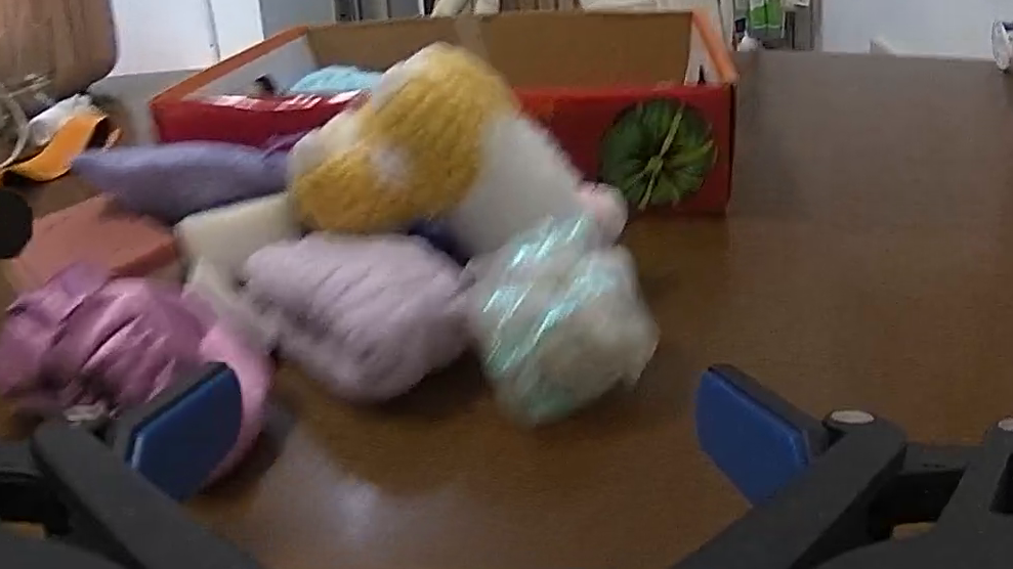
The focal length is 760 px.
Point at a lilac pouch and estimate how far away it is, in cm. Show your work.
Pixel: (176, 180)
Opposite edges: (178, 143), (184, 218)
Size in the image = √((184 − 178)² + (218 − 143)²) = 75 px
Physical size ≈ 3.6 cm
Depth = focal length × physical size / size in the image = 760 × 3.6 / 75 = 36.5 cm
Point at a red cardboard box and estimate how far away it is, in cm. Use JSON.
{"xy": [637, 93], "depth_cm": 36.3}
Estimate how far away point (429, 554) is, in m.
0.193
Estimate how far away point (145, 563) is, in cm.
6.1
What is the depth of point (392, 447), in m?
0.237
